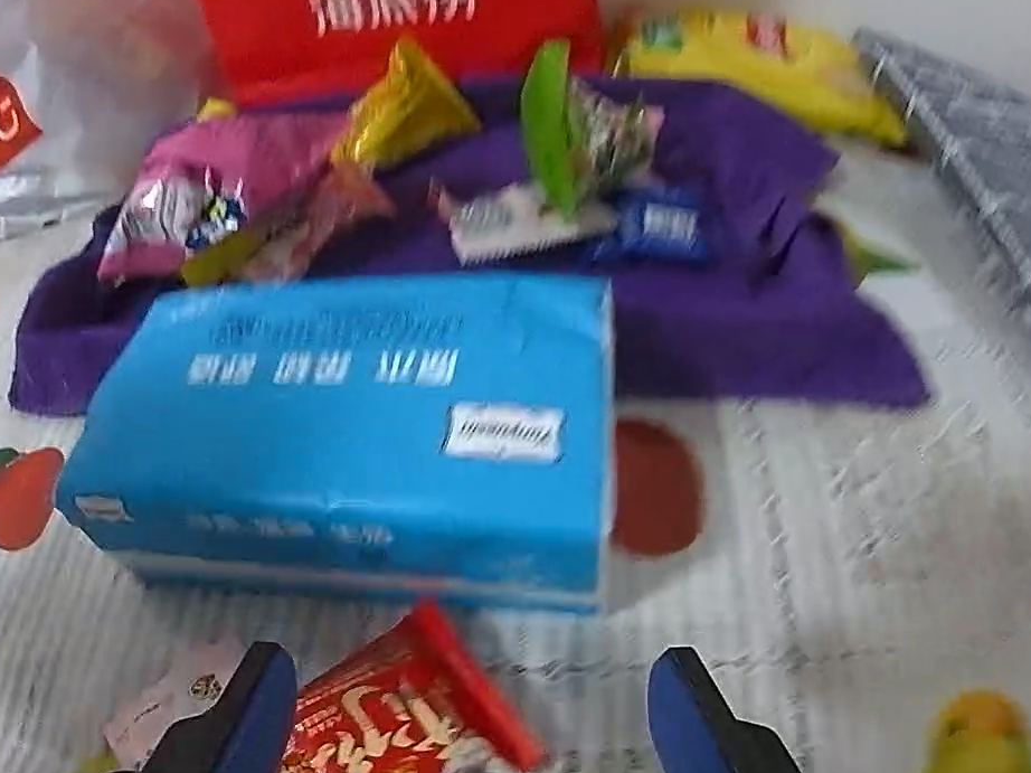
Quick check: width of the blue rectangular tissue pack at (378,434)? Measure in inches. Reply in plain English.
Approximately 3.5 in.
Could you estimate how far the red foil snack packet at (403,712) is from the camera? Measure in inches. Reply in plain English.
The camera is 6.3 in from the red foil snack packet at (403,712).
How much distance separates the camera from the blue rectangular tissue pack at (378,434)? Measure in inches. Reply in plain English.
Roughly 6.4 in.
